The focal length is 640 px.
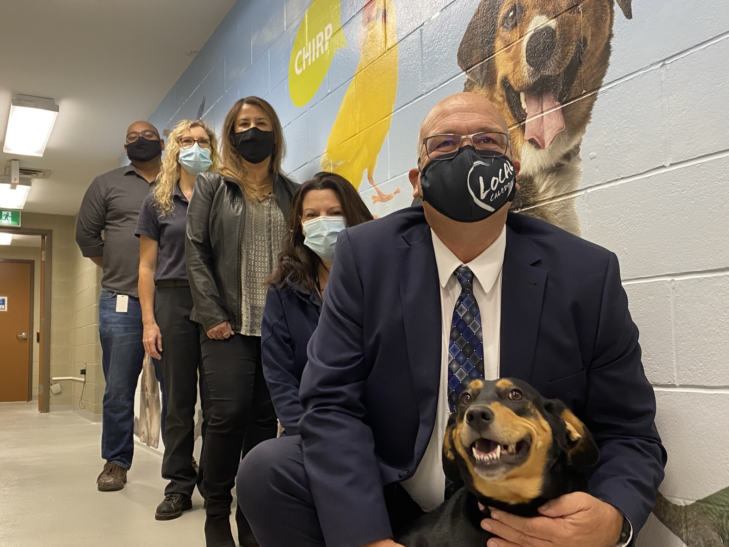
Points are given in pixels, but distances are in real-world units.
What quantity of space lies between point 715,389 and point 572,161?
62cm

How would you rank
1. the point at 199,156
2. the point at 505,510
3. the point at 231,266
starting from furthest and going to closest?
the point at 199,156 > the point at 231,266 > the point at 505,510

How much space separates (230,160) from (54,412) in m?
7.08

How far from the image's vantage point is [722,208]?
122cm

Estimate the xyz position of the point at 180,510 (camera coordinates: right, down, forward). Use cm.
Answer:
(-75, 97, 259)

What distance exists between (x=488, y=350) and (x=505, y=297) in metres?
0.10

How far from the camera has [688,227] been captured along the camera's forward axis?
128cm

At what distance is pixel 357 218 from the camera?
201 cm

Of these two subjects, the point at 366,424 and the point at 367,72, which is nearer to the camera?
the point at 366,424

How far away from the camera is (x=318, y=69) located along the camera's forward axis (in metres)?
2.71

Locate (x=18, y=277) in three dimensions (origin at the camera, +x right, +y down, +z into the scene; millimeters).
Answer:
(-6059, 83, 11278)

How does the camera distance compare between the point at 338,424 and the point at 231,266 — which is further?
the point at 231,266

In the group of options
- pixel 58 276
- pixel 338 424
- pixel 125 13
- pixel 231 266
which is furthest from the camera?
pixel 58 276

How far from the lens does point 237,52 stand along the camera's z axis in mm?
3635

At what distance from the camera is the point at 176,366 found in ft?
8.46

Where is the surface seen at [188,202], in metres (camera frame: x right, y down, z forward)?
(-0.78, -0.31, 2.86)

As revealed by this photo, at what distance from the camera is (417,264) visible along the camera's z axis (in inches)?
48.9

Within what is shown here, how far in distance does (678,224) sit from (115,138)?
18.3 feet

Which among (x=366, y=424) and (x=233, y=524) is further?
(x=233, y=524)

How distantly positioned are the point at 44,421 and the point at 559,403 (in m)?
7.15

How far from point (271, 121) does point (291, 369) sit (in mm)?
989

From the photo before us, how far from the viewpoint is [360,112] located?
2.39 meters

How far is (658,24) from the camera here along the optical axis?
4.49ft
